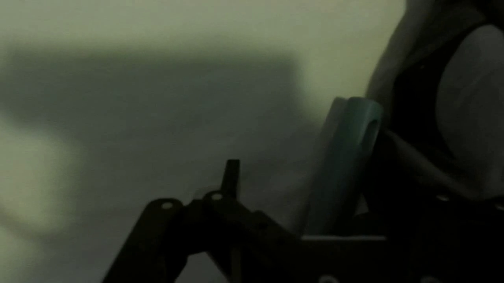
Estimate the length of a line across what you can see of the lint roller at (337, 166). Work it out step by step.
True size ≈ 2.5 cm
Edges: (321, 162), (363, 174)
Size in the image = √((363 - 321)² + (174 - 162)²) = 44 px
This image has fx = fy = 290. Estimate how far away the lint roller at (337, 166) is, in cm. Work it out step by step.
Depth = focal length × true size / size in the image = 290 × 2.5 / 44 = 16.5 cm
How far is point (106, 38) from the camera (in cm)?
14.6
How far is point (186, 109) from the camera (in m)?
0.159
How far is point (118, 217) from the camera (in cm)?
16.5
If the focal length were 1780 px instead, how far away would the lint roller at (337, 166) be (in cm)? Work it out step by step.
Depth = focal length × true size / size in the image = 1780 × 2.5 / 44 = 101.1 cm
